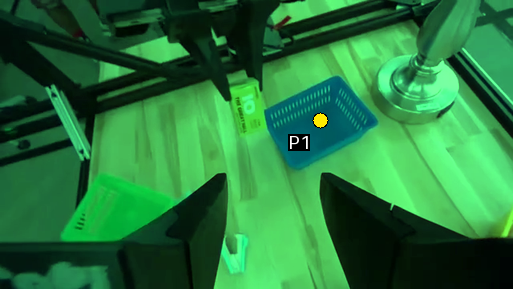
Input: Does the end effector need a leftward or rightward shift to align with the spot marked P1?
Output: right
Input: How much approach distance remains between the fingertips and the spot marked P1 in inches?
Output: 14.3
